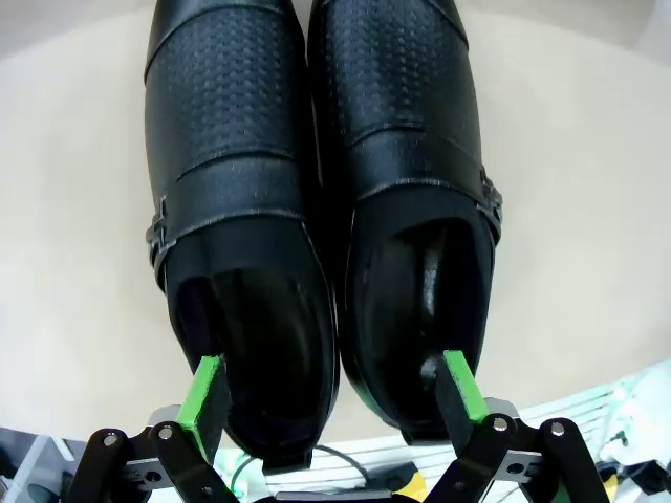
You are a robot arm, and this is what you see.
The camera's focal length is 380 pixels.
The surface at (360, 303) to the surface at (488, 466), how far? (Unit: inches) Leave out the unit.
3.0
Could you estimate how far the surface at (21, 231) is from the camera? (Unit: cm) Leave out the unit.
19.9
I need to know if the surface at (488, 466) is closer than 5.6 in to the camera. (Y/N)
Y.
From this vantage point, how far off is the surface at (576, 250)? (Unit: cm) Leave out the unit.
24.9
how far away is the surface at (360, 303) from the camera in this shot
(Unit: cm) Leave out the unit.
14.0
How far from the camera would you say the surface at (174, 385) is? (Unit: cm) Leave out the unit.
24.9
